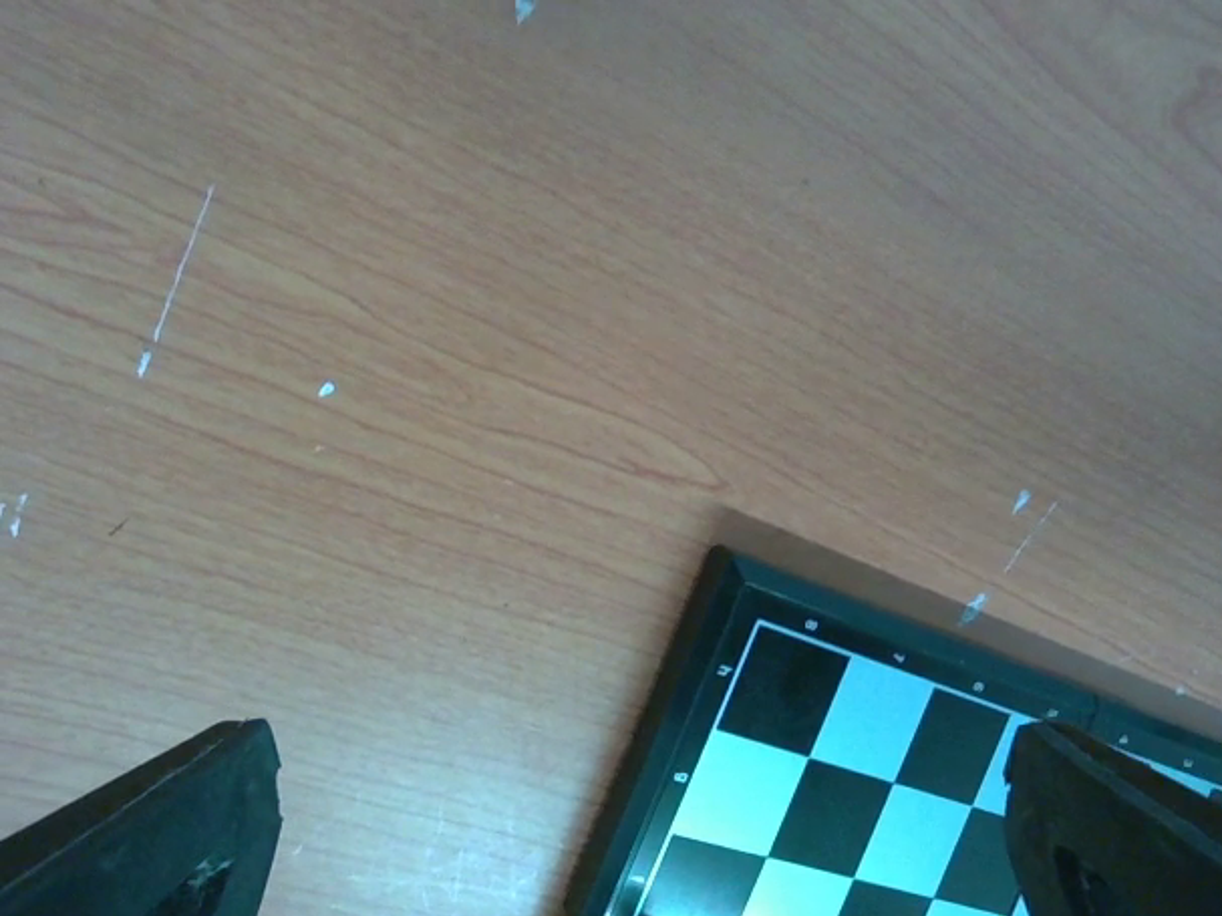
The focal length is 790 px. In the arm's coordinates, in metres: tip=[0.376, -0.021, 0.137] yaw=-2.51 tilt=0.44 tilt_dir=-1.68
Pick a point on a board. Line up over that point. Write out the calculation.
Board: pixel (802, 816)
Where the gripper would land: (506, 565)
Gap right in the image ≈ 0.082 m
Gap up in the image ≈ -0.076 m
Image right, in the arm's axes = (cos(yaw), sin(yaw)) = (cos(-2.51), sin(-2.51)) = (-0.807, -0.590)
Image up, in the arm's axes = (-sin(yaw), cos(yaw)) = (0.590, -0.807)
Move = gap right · image right + gap up · image up = 0.082 · (-0.807, -0.590) + (-0.076) · (0.590, -0.807) = (-0.111, 0.013) m
Target = tip + move = (0.376, -0.021) + (-0.111, 0.013) = (0.265, -0.008) m
Length of the move = √((-0.111)² + 0.013²) = 0.112 m
Already lined up (within 0.02 m)? 0.112 ≥ 0.02, so no
